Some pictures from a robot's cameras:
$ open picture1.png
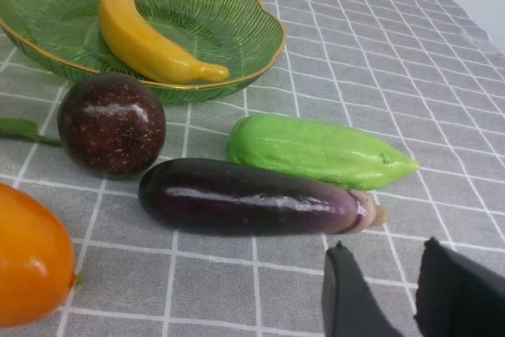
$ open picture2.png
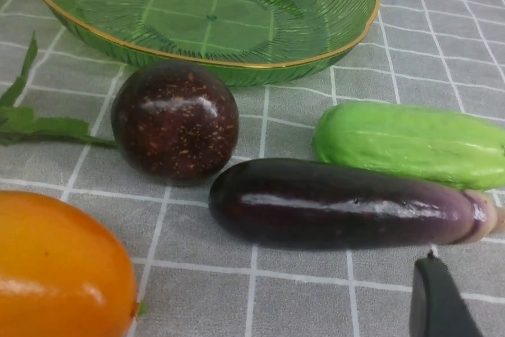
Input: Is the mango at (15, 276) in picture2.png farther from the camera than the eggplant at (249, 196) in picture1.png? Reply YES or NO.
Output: NO
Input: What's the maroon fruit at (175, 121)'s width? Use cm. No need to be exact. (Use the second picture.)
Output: 6
